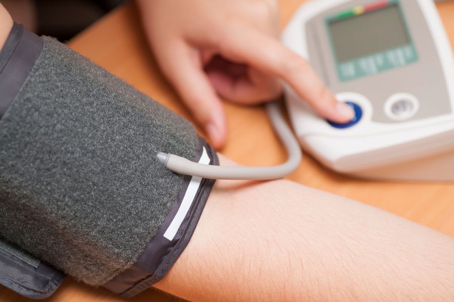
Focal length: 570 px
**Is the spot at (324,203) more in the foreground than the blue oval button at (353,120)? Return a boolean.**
true

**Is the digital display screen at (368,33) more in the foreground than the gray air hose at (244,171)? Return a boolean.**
false

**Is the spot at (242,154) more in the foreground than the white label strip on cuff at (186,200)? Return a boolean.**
false

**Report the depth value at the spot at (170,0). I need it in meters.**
Looks like 0.443 m.

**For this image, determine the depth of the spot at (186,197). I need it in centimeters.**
Close to 32.6 cm.

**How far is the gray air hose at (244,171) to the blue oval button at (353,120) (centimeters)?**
Around 11.6 cm.

